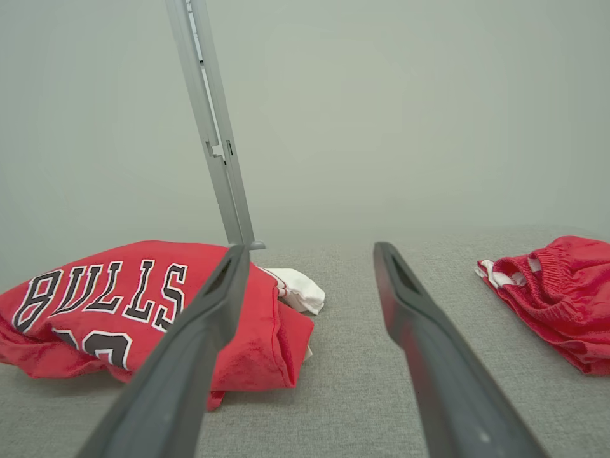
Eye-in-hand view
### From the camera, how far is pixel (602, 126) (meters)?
0.673 metres.

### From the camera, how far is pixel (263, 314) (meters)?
0.239 metres.

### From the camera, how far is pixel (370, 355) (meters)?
0.272 metres.

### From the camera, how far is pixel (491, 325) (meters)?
0.288 metres.

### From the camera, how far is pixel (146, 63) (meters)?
0.661 metres.

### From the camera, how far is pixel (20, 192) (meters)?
0.799 metres.

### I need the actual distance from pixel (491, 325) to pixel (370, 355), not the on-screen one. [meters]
0.117 metres.

